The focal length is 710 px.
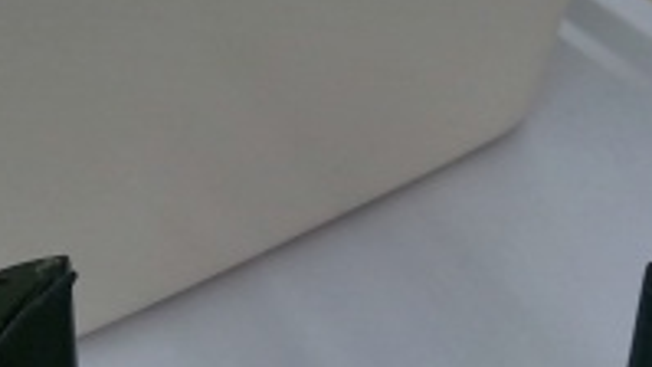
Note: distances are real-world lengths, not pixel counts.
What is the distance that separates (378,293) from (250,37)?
0.379 feet

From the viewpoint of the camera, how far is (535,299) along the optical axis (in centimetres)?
26.4

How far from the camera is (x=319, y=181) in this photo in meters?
0.255

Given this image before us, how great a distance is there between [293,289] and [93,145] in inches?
4.15

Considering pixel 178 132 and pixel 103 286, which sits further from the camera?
pixel 103 286

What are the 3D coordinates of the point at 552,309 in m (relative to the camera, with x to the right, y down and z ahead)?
(0.082, 0.046, 0.261)

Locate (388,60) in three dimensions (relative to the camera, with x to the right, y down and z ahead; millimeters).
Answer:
(19, -38, 229)

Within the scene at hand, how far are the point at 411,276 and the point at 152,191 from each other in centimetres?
10.7

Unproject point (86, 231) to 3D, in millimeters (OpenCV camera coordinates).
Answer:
(-72, 14, 210)

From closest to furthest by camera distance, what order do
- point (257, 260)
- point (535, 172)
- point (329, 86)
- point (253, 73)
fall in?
point (253, 73) → point (329, 86) → point (257, 260) → point (535, 172)

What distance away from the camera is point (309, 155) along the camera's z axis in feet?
0.790

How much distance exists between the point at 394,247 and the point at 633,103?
141mm

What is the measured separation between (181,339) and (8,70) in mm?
125

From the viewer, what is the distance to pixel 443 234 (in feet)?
0.935

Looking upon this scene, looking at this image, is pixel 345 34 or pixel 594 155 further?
pixel 594 155

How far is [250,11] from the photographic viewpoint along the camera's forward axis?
0.604 ft

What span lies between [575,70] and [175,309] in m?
0.221

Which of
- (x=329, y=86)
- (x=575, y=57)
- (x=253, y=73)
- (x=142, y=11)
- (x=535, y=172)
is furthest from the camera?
(x=575, y=57)

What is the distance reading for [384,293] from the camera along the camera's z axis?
0.265m

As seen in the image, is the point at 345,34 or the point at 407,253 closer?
the point at 345,34

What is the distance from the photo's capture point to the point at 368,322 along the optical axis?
25.6 centimetres

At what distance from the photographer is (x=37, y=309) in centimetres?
8.0

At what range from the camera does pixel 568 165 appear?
0.310m
